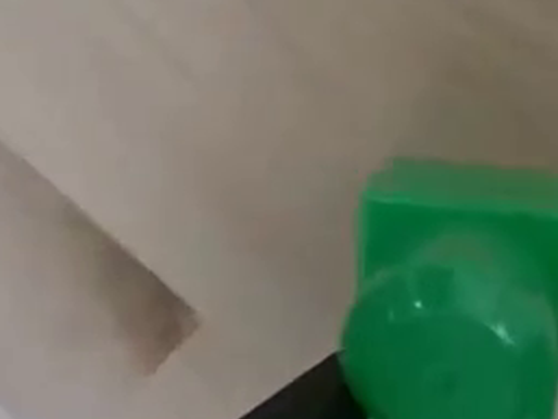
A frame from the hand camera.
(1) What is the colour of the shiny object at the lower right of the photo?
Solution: The shiny object is green.
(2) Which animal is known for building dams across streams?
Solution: The beaver
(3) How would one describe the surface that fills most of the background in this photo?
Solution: A plain, pale beige surface
(4) What distance separates the green block at pixel (461, 383) from the camera? Tell me briefly.
Solution: 8.4cm or so.
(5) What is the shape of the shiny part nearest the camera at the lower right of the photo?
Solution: The part nearest the camera is round.
